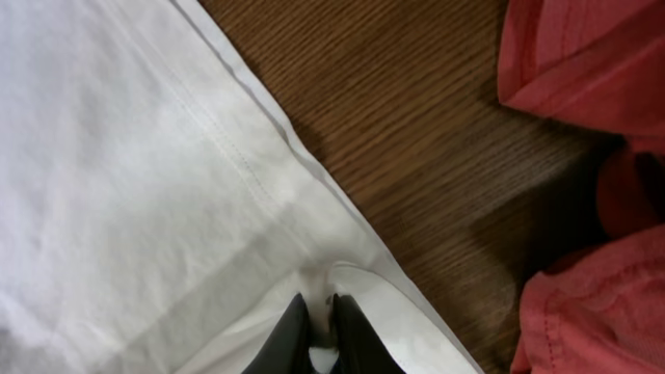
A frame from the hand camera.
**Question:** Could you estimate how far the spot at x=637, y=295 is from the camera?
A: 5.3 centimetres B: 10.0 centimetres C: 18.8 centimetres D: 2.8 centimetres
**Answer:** B

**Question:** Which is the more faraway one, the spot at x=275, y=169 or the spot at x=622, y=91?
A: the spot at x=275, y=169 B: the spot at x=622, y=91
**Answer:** A

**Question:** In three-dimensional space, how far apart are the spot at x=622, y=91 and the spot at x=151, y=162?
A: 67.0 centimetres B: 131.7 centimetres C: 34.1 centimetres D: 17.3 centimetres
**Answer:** D

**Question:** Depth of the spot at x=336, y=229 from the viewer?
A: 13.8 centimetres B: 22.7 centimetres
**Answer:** A

